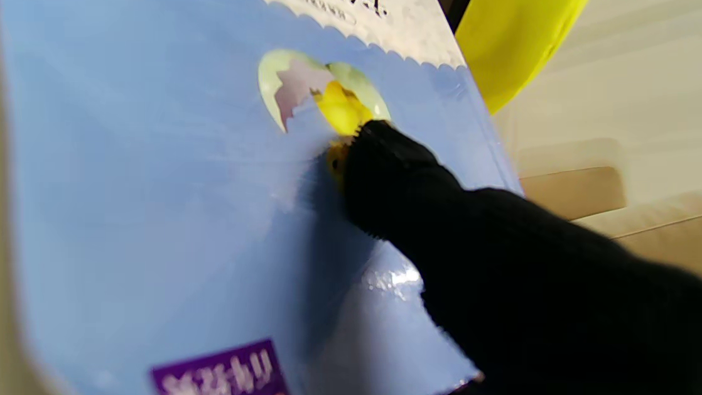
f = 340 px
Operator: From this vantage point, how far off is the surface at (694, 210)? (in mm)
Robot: Approx. 399 mm
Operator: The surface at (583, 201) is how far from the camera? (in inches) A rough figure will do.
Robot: Approx. 18 in
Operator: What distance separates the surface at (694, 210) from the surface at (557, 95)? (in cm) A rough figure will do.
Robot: Approx. 24 cm
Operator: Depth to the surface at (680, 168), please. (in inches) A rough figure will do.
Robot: Approx. 17 in
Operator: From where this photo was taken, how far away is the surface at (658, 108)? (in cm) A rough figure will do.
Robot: Approx. 47 cm
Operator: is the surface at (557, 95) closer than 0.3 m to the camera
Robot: Nope
